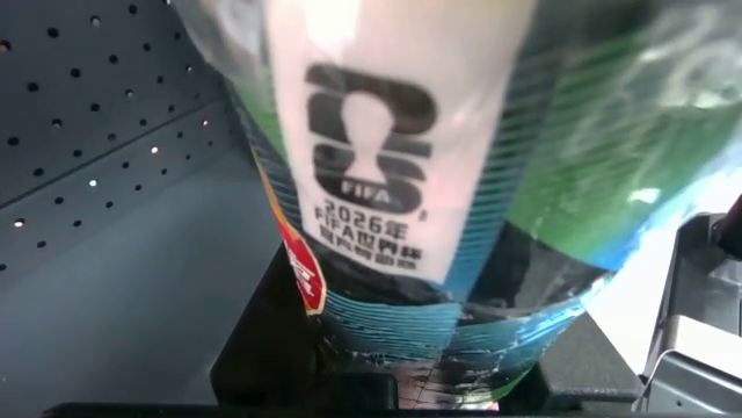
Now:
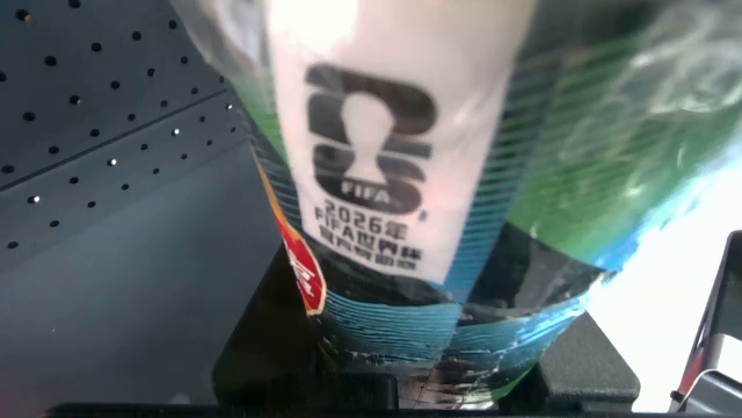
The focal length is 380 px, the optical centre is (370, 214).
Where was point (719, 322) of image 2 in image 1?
[674, 304]
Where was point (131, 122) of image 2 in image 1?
[112, 142]
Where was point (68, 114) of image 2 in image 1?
[51, 137]
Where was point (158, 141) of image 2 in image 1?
[138, 158]
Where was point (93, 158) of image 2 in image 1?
[76, 178]
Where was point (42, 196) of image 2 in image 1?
[26, 219]
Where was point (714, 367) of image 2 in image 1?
[673, 347]
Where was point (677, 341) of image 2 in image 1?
[642, 325]
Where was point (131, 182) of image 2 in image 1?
[115, 200]
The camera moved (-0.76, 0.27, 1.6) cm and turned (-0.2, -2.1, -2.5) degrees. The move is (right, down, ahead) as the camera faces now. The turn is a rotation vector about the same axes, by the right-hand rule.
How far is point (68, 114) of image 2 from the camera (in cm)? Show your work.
In image 1: (51, 137)
Lens distortion: small
Corrected for the turn = (51, 137) rotated by (0.2, 2.1, 2.5) degrees = (77, 125)
Shift in y = 125 − 114 = 11 px
Pixels from centre = 125 − 214 = -89 px
Depth = (focal length × move down − pixels from centre × move ahead) / shift = (380 × 0.27 − (-89) × 1.6) / 11 = (102.6 − (-142.4)) / 11 = 245 / 11 = 22.3 cm
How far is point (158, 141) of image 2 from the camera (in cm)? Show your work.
In image 1: (138, 158)
Lens distortion: small
Corrected for the turn = (138, 158) rotated by (0.2, 2.1, 2.5) degrees = (159, 148)
Shift in y = 148 − 141 = 7 px, too small to triangulate
Estimated depth ≈ 27.0 cm
